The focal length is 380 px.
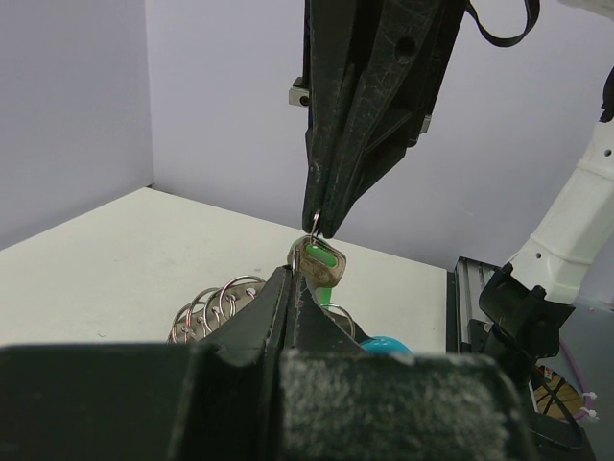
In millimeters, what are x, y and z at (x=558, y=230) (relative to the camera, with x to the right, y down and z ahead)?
(270, -4, 397)

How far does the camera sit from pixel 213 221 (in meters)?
0.79

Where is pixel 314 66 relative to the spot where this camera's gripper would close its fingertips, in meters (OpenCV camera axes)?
(0.009, -0.086, 0.006)

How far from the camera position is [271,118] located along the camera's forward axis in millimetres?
781

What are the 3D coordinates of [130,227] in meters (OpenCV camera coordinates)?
(-0.334, -0.015, 0.722)

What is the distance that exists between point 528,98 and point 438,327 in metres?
0.41

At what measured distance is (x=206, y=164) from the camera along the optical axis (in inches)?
34.52

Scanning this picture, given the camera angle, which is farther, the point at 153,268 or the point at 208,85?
the point at 208,85

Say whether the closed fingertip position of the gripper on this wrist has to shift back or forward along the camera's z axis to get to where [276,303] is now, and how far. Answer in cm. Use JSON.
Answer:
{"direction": "back", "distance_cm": 4.4}

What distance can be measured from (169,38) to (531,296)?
80.3 cm

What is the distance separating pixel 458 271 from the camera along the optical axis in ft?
2.42

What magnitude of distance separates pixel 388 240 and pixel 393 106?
2.131 ft

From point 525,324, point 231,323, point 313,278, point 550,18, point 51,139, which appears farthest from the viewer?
point 51,139

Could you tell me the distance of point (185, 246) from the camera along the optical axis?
2.255 feet

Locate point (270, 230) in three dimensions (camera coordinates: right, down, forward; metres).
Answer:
(-0.073, -0.010, 0.787)

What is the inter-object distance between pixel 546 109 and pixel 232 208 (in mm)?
657

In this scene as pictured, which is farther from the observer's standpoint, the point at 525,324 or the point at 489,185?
the point at 489,185

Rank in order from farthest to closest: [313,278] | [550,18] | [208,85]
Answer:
[208,85] → [550,18] → [313,278]

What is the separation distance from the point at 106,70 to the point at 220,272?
46.0 centimetres

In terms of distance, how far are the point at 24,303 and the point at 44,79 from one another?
1.206 feet

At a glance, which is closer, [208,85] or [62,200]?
[62,200]

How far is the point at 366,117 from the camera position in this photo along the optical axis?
15.2 centimetres

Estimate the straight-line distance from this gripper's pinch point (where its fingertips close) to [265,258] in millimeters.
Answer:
540

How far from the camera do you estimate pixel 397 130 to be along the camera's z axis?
0.19m

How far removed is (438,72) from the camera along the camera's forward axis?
7.06 inches

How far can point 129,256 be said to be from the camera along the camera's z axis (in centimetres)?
63.6

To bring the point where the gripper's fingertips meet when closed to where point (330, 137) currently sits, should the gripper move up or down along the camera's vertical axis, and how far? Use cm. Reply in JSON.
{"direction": "up", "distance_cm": 5.7}
